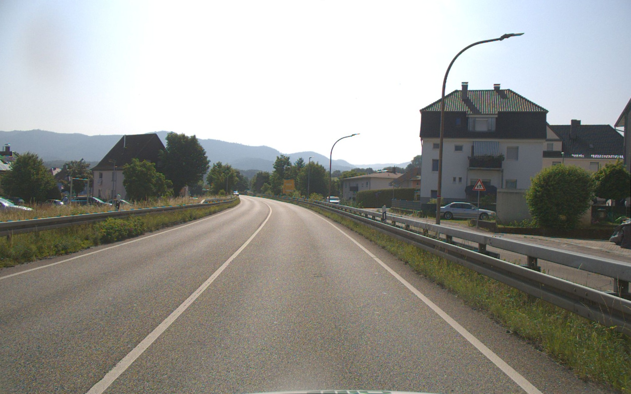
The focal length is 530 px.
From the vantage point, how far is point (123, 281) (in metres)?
9.54

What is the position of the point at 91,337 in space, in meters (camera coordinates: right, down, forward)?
(-2.49, 1.48, 5.77)

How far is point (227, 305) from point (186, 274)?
2.99 meters

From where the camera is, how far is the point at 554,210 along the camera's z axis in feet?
108

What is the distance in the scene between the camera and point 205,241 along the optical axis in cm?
1769

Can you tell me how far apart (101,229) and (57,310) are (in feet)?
32.2

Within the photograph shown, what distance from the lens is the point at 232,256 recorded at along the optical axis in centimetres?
1307

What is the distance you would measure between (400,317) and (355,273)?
11.7 feet

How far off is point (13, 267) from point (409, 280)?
8.16m

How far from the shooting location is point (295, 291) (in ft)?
28.3

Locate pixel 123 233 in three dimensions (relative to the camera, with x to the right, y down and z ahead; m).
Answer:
(-6.46, 1.24, 17.38)

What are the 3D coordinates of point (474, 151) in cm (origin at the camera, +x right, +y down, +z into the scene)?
(1565, -413, 5386)

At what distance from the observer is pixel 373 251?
14.8 metres

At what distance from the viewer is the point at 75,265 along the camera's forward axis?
11689 millimetres

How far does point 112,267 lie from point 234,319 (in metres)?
5.83

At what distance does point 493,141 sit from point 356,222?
1361 inches

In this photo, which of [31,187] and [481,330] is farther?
[31,187]

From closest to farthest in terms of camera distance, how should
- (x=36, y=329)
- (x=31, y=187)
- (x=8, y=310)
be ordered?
(x=36, y=329)
(x=8, y=310)
(x=31, y=187)

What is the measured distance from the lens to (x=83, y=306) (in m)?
7.34

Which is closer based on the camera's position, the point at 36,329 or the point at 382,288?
the point at 36,329

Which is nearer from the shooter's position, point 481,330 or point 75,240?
point 481,330

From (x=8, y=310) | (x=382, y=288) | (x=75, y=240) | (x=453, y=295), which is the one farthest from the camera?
(x=75, y=240)

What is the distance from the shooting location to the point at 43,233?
1386 cm
